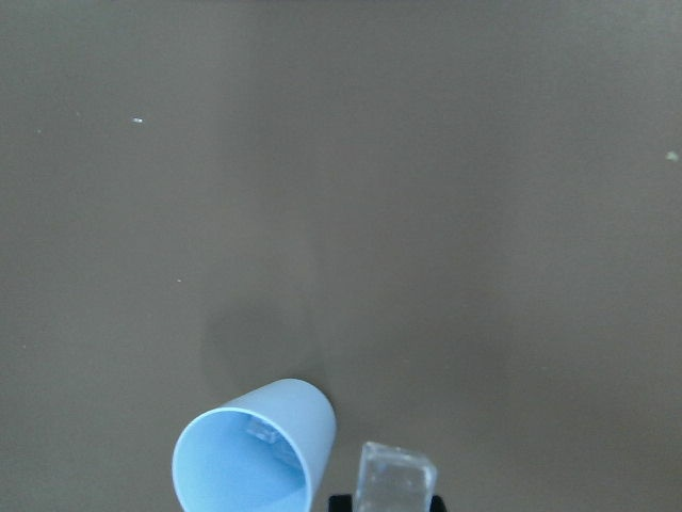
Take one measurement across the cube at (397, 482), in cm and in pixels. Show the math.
Actual size ≈ 2.5 cm
Edge pixels: (358, 476), (434, 488)
Apparent size = √((434 - 358)² + (488 - 476)²) = 77 px
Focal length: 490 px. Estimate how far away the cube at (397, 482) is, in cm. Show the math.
Depth = focal length · actual size / apparent size = 490 · 2.5 / 77 = 15.9 cm
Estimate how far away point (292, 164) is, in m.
0.320
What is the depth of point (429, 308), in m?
0.302
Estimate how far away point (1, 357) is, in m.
0.396
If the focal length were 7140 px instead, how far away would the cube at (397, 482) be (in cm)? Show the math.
Depth = focal length · actual size / apparent size = 7140 · 2.5 / 77 = 231.8 cm
